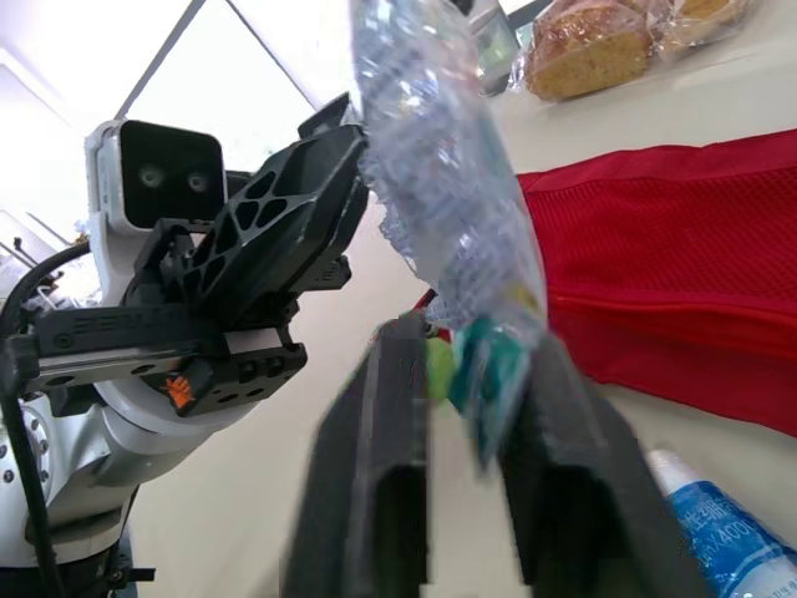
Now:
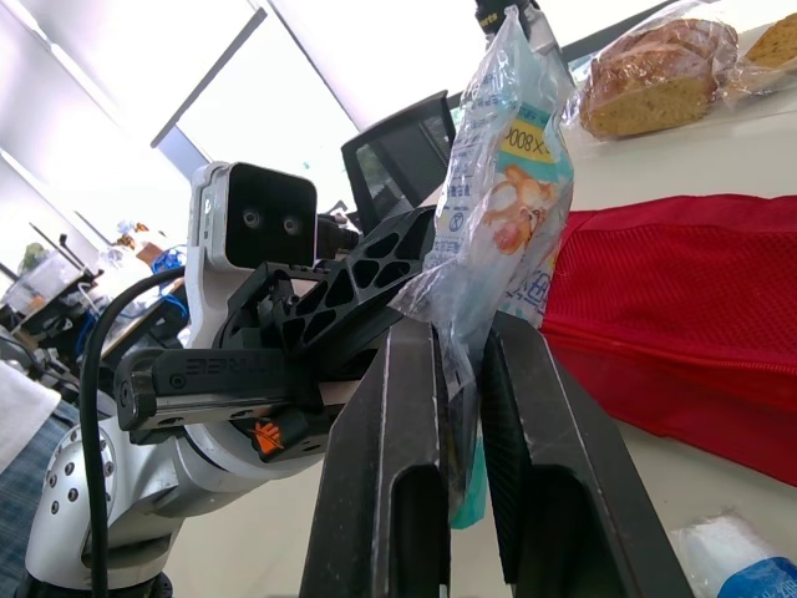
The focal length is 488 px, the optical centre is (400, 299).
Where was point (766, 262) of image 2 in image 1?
[697, 208]
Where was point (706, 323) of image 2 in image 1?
[643, 271]
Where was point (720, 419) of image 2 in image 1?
[656, 361]
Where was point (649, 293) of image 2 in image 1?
[591, 247]
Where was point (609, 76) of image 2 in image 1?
[550, 37]
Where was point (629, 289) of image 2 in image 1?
[572, 245]
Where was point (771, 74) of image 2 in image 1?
[702, 25]
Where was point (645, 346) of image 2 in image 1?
[587, 298]
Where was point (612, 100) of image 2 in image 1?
[554, 61]
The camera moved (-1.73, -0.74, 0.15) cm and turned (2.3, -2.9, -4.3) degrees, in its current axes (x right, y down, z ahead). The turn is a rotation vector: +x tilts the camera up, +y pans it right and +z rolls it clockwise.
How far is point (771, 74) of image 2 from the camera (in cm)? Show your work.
In image 1: (702, 25)
Lens distortion: small
Corrected for the turn = (702, 25) rotated by (-2.3, 2.9, 4.3) degrees = (750, 66)
Shift in x = 750 − 771 = -21 px
Pixels from centre = 750 − 400 = 350 px
Depth = (focal length × move right − pixels from centre × move ahead) / shift = (488 × (-1.73) − 350 × 0.15) / (-21) = (-844.24 − 52.5) / (-21) = -896.74 / (-21) = 42.7 cm
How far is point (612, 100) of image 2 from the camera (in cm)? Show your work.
In image 1: (554, 61)
Lens distortion: small
Corrected for the turn = (554, 61) rotated by (-2.3, 2.9, 4.3) degrees = (595, 94)
Shift in x = 595 − 612 = -17 px
Pixels from centre = 595 − 400 = 195 px
Depth = (focal length × move right − pixels from centre × move ahead) / shift = (488 × (-1.73) − 195 × 0.15) / (-17) = (-844.24 − 29.25) / (-17) = -873.49 / (-17) = 51.4 cm
